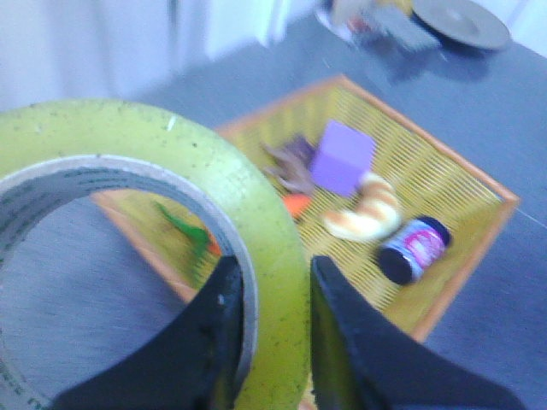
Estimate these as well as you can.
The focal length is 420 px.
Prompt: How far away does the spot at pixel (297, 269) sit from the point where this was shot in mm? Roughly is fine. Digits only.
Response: 107

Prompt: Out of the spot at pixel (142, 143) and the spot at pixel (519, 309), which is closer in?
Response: spot at pixel (142, 143)

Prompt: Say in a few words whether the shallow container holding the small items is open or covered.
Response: open on top

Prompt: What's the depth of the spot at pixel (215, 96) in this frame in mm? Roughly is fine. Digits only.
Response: 610

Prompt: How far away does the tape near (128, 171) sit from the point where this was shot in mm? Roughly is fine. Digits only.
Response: 101

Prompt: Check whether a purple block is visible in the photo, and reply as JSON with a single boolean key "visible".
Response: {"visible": true}

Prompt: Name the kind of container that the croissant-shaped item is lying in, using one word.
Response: box

